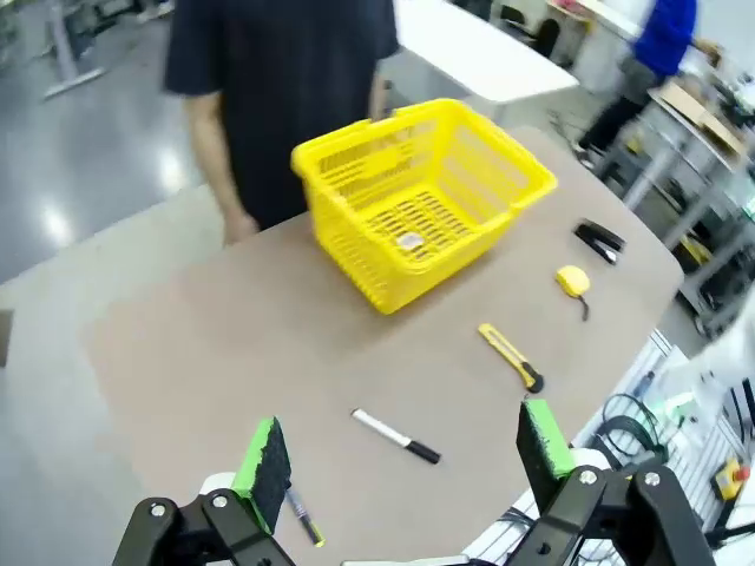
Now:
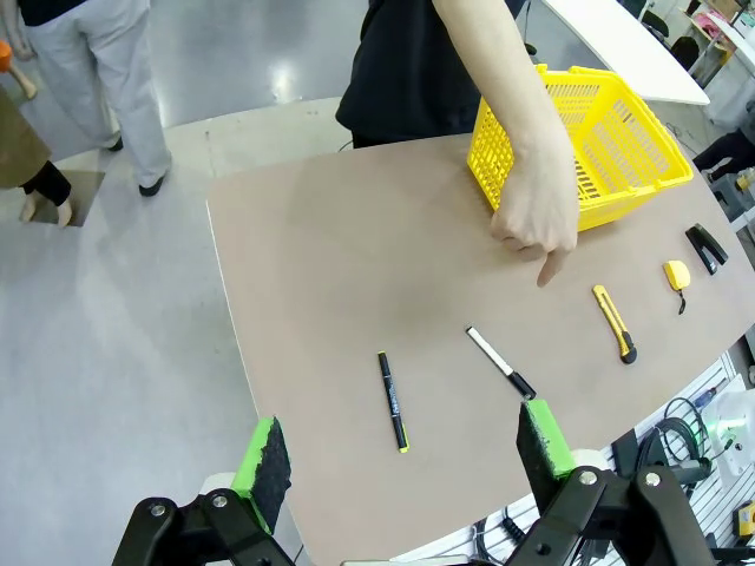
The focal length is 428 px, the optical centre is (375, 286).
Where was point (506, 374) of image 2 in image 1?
[404, 445]
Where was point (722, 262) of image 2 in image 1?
[620, 249]
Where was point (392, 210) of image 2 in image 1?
[253, 313]
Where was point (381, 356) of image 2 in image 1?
hidden
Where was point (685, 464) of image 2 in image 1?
[639, 458]
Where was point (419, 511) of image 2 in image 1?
out of view
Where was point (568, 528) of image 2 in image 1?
on the gripper
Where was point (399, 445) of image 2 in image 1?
[313, 540]
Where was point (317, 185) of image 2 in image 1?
[178, 307]
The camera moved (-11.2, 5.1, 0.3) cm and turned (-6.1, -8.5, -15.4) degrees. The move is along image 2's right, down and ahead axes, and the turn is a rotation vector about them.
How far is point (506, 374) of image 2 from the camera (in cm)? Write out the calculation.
Match in image 1: (404, 445)
Lens distortion: too large to triangulate
Depth ≈ 57.3 cm
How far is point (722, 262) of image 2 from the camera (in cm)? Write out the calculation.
Match in image 1: (620, 249)
Lens distortion: too large to triangulate
Depth ≈ 71.8 cm
